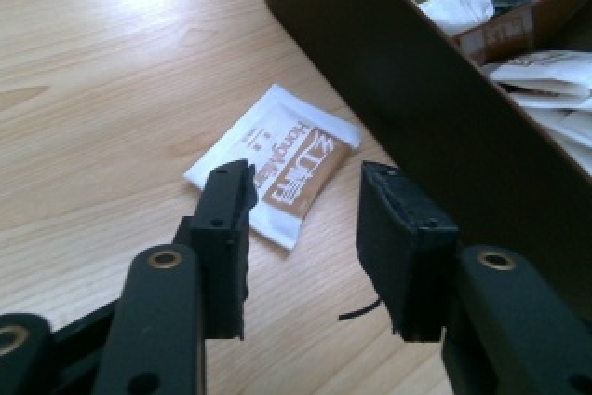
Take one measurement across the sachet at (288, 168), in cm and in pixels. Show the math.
Real span ≈ 4.6 cm
Opposite edges: (230, 131), (321, 189)
Span in pixels = √((321 − 230)² + (189 − 131)²) = 108 px
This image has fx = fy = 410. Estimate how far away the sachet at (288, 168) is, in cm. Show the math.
Depth = focal length × real span ÷ span in pixels = 410 × 4.6 ÷ 108 = 17.5 cm
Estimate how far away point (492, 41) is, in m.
0.171
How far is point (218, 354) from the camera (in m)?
0.135
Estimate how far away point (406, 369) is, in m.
0.140
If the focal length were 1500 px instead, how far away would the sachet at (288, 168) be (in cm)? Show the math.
Depth = focal length × real span ÷ span in pixels = 1500 × 4.6 ÷ 108 = 63.9 cm
